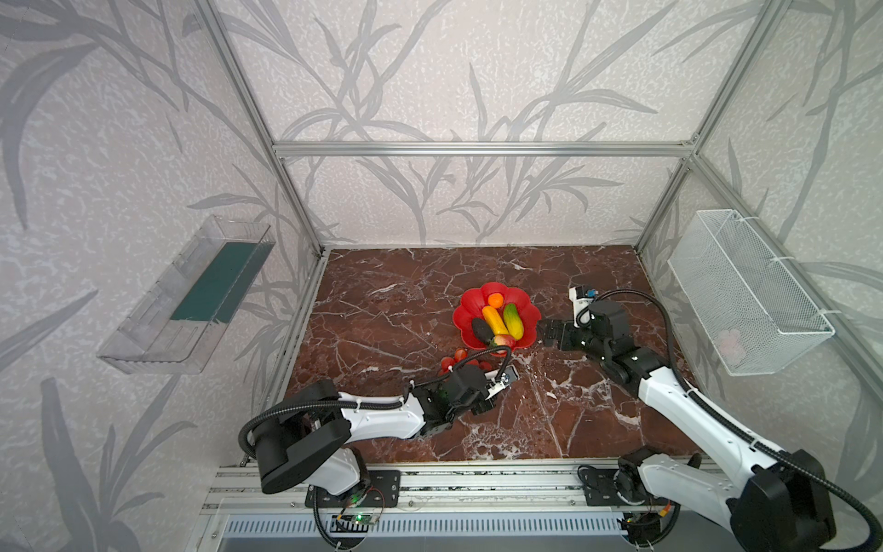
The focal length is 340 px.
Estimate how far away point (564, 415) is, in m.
0.865
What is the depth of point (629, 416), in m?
0.857
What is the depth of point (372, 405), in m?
0.521
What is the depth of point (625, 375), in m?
0.584
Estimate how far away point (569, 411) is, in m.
0.874
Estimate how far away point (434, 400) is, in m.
0.665
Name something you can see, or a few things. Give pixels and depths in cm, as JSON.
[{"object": "yellow fake squash", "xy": [498, 325], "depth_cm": 98.0}, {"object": "small fake orange", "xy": [495, 300], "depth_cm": 104.5}, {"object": "dark fake avocado", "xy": [482, 330], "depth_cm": 96.9}, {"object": "red flower-shaped fruit bowl", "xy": [473, 301], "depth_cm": 106.2}]
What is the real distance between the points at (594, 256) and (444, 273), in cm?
54.5
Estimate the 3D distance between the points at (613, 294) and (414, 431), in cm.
48.5
